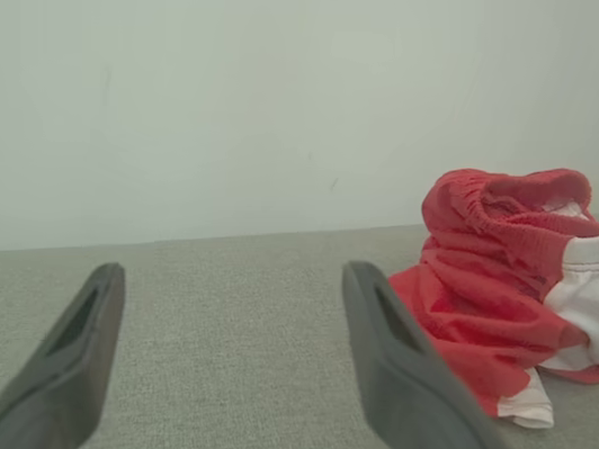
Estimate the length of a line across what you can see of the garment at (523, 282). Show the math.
True size ≈ 14.4 cm
Edge pixels: (448, 173), (593, 382)
Size in the image = √((593 - 448)² + (382 - 173)²) = 254 px
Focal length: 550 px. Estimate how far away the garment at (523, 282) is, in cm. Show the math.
Distance from the camera = focal length × true size / size in the image = 550 × 14.4 / 254 = 31.2 cm
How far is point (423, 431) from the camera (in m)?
0.07
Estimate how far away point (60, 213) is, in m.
0.66
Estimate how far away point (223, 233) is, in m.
0.70
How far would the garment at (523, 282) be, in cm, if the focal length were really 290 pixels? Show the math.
Distance from the camera = focal length × true size / size in the image = 290 × 14.4 / 254 = 16.4 cm
